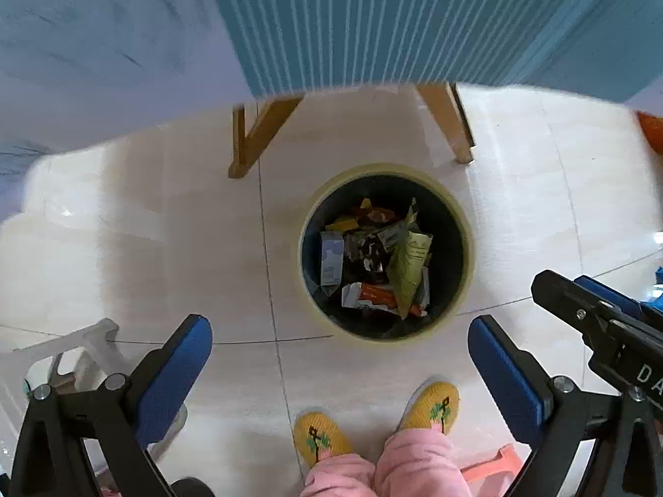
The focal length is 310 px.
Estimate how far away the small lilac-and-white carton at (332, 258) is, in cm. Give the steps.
True size ≈ 8.9 cm
Edges: (332, 232), (332, 286)
Size in the image = 286 − 232 = 54 px
Depth = focal length × true size / size in the image = 310 × 8.9 / 54 = 51.1 cm
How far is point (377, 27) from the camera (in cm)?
7.9
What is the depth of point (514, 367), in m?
0.073
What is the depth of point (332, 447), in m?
0.502
